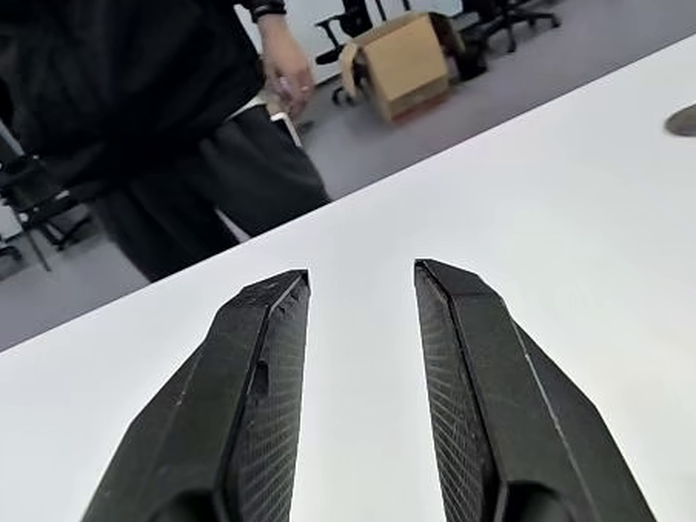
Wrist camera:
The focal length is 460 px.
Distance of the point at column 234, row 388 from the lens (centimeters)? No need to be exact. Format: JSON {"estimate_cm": 6}
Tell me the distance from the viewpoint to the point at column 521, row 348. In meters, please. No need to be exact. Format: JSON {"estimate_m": 0.07}
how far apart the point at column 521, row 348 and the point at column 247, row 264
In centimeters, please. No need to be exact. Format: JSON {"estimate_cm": 43}
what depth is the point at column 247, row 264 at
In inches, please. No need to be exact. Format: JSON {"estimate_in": 19}
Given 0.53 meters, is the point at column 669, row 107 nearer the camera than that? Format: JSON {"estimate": true}
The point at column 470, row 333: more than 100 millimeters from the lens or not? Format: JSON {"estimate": false}
